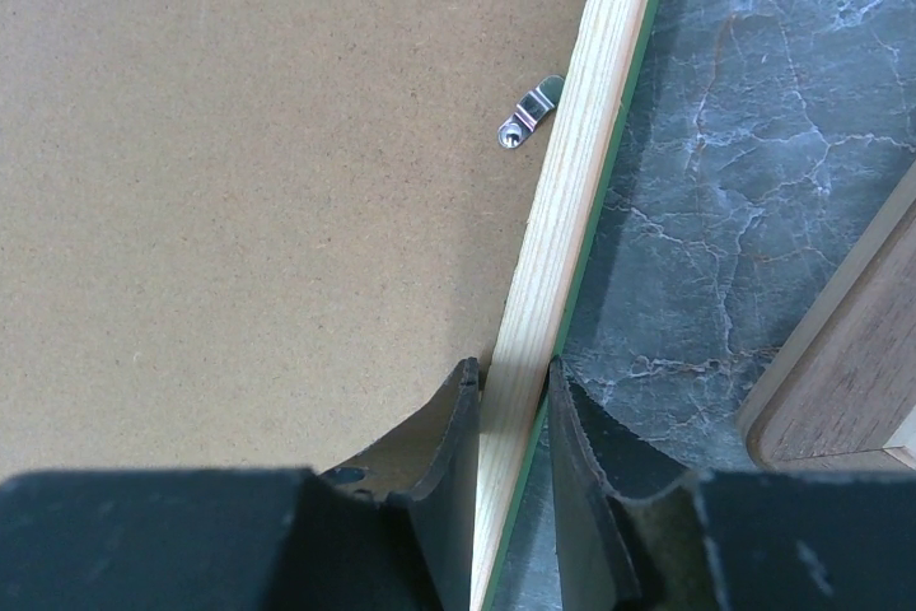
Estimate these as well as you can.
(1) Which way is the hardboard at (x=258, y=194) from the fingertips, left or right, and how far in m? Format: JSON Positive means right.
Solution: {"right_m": -0.080}
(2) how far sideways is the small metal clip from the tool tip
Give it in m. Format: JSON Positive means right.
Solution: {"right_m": 0.006}
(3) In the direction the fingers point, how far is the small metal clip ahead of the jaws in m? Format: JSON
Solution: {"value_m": 0.052}
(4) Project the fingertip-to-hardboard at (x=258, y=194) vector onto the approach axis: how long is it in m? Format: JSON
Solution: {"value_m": 0.053}
